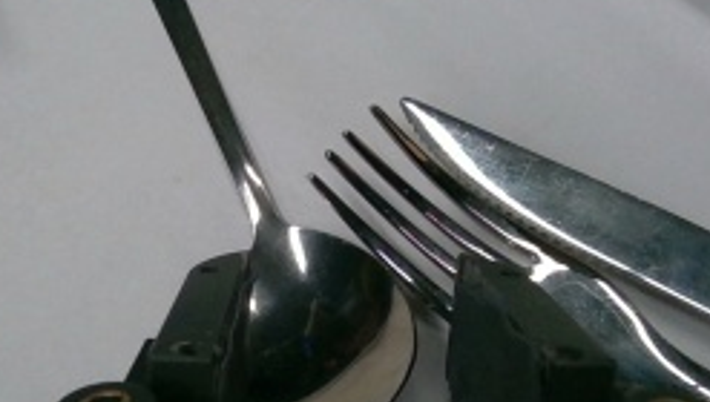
<question>Which one is less deep in the scene, pixel [668, 383] or pixel [691, 116]?
A) pixel [691, 116]
B) pixel [668, 383]</question>
<answer>B</answer>
<question>Out of pixel [10, 93] and pixel [314, 302], which one is the farther away?
A) pixel [10, 93]
B) pixel [314, 302]</question>
<answer>A</answer>
<question>how far away is pixel [556, 391] from pixel [314, 302]
A) 2.5 cm
B) 1.6 cm
C) 6.2 cm
D) 3.9 cm</question>
<answer>D</answer>
<question>Give me the depth of pixel [556, 391].
A) 6.7 cm
B) 4.2 cm</question>
<answer>A</answer>
<question>How far apart, point to point, are pixel [668, 383] and pixel [691, 116]?
A) 5.6 cm
B) 9.0 cm</question>
<answer>A</answer>
<question>How far does pixel [487, 33] lie from the point of view of this shot?
A) 47.3 cm
B) 26.8 cm
C) 83.5 cm
D) 15.2 cm</question>
<answer>D</answer>
<question>If I drew a straight line from pixel [383, 78] to pixel [10, 93], how long would it be?
A) 6.0 cm
B) 10.0 cm
C) 16.7 cm</question>
<answer>B</answer>
